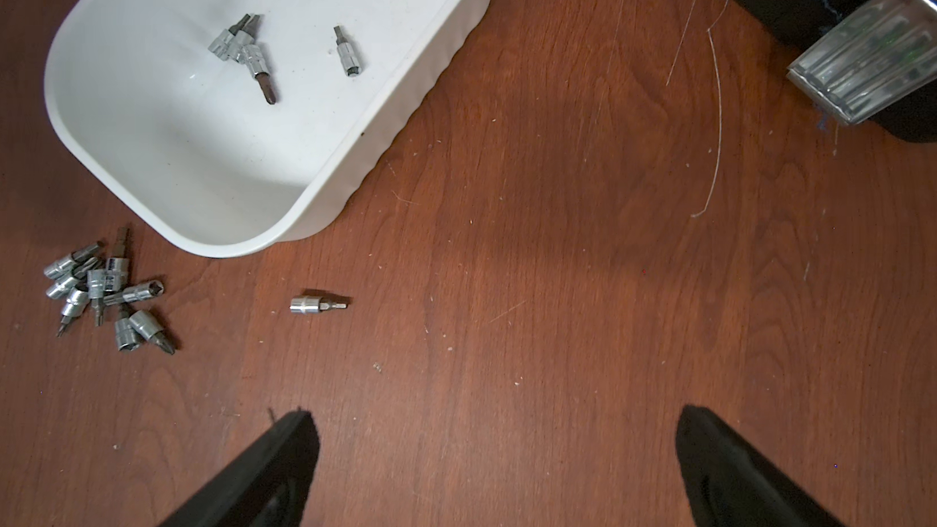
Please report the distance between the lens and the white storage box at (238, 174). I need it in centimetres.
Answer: 25 centimeters.
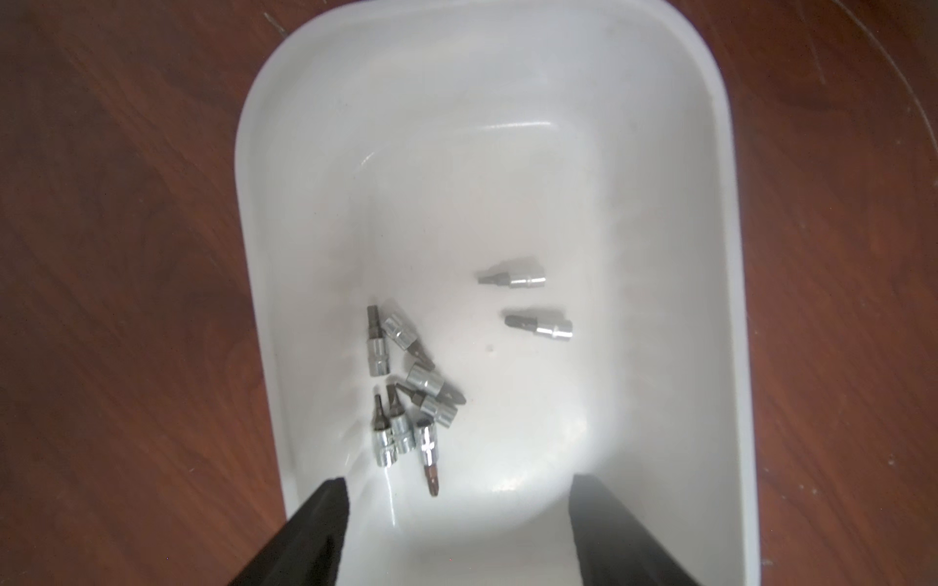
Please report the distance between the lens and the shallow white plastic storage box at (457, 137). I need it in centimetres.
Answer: 17 centimeters.
